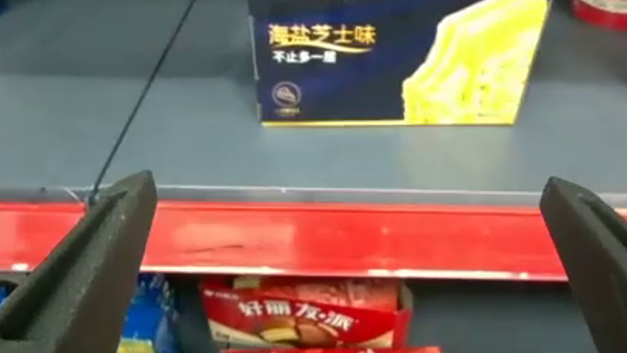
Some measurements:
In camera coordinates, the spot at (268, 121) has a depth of 0.33 m.
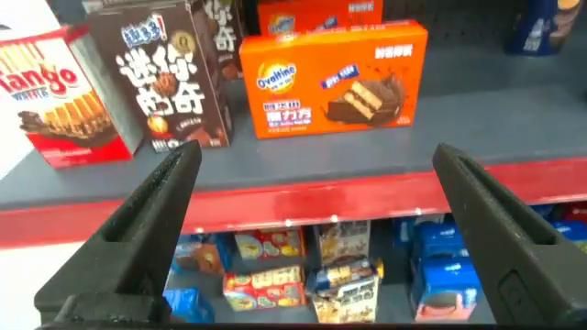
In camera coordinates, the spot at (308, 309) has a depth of 0.59 m.
